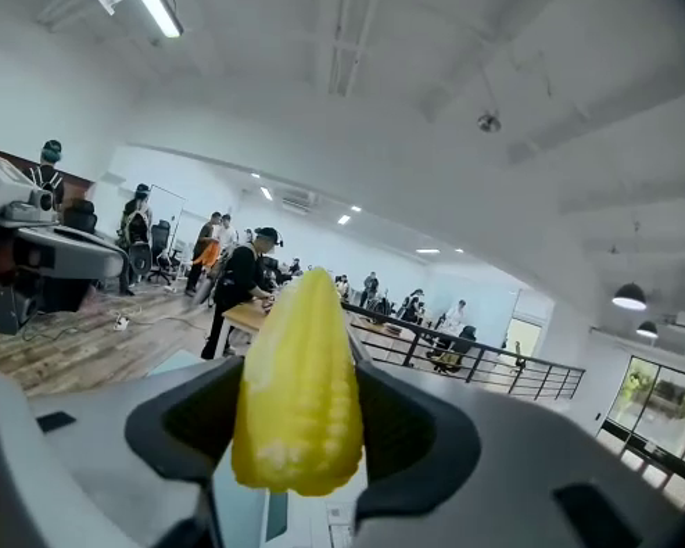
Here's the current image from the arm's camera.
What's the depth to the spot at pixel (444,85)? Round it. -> 6 feet
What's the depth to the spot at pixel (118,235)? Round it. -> 6 feet
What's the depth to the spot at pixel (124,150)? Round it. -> 6 feet
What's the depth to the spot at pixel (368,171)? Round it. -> 7 feet
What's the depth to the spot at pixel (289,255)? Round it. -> 18 feet
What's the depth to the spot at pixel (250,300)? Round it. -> 7 feet
